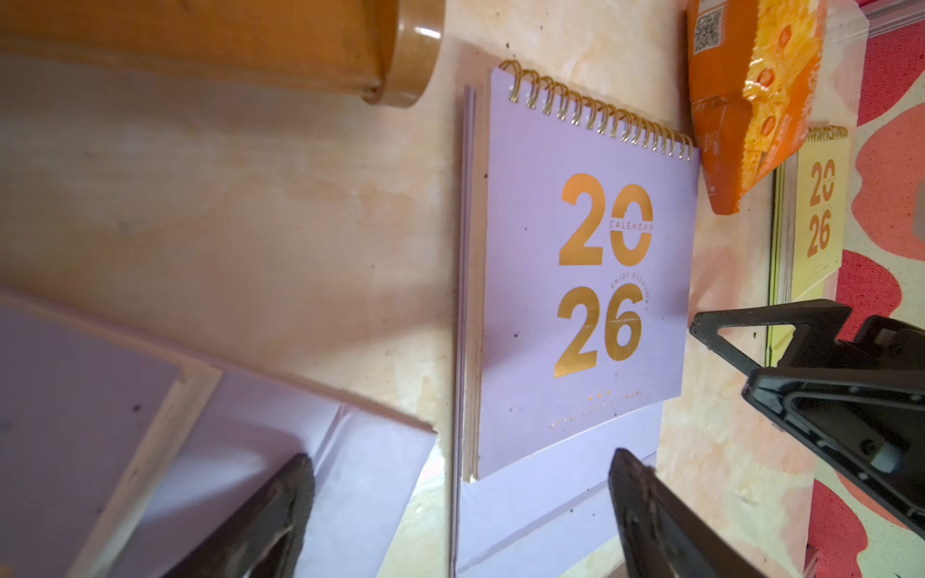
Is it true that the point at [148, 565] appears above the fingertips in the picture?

No

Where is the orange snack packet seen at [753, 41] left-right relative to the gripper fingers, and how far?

Right by 13.7 cm

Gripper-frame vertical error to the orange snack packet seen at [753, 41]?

Up by 11.4 cm

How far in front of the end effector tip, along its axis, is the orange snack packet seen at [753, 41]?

11.7 cm

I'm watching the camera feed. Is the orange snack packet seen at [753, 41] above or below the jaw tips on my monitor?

Above

